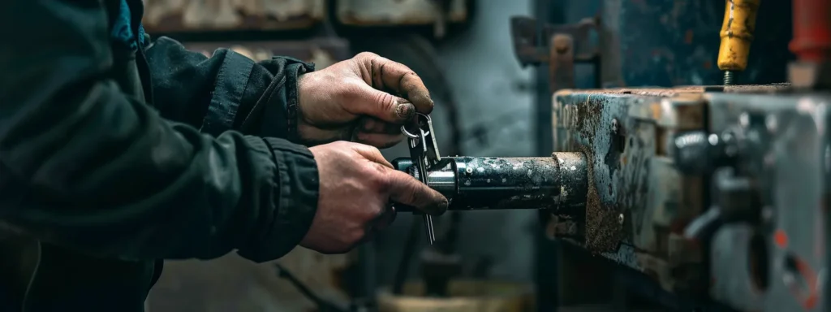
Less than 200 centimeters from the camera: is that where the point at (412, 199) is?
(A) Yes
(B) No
A
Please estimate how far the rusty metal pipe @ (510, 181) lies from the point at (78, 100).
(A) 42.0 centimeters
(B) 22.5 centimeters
A
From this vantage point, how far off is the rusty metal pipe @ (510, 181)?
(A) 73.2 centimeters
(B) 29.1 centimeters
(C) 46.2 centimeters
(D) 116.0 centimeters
D
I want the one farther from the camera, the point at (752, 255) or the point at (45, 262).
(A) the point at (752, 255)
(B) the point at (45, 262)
B
